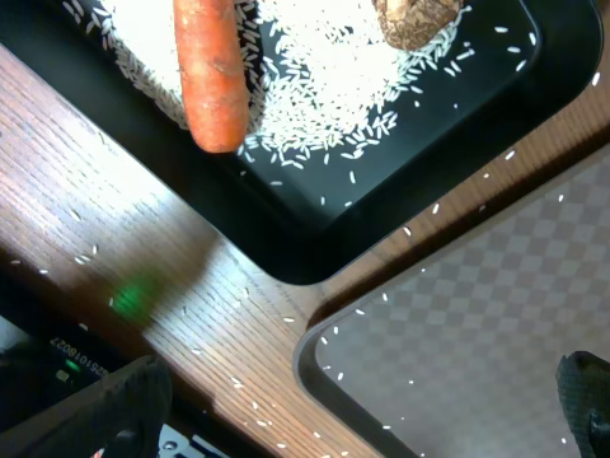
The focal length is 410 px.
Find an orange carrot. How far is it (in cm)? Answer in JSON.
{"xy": [211, 62], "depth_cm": 17.5}
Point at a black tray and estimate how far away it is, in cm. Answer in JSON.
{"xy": [301, 237], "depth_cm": 24.2}
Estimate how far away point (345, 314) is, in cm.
27.3
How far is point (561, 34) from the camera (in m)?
0.185
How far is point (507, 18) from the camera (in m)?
0.193
